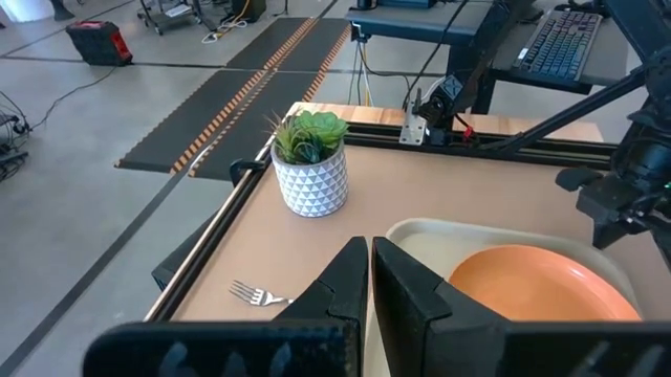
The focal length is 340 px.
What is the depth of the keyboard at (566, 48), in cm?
122.2
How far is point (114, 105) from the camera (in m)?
3.129
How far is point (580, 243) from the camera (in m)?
0.600
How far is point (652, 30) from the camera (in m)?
0.381
